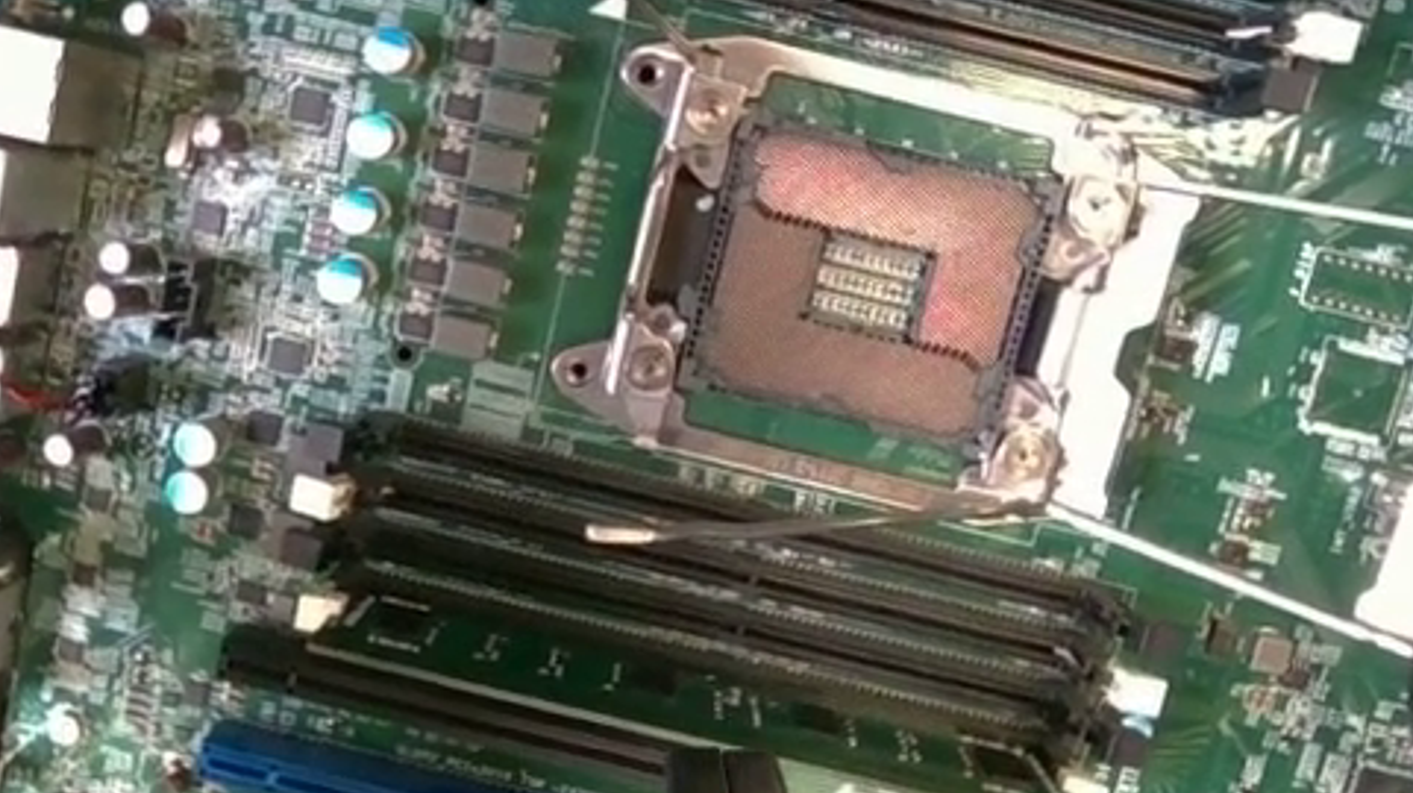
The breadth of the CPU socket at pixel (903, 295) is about 8.7 cm.
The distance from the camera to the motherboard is 21.1 cm.
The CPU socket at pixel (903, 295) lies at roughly 21.2 cm from the camera.
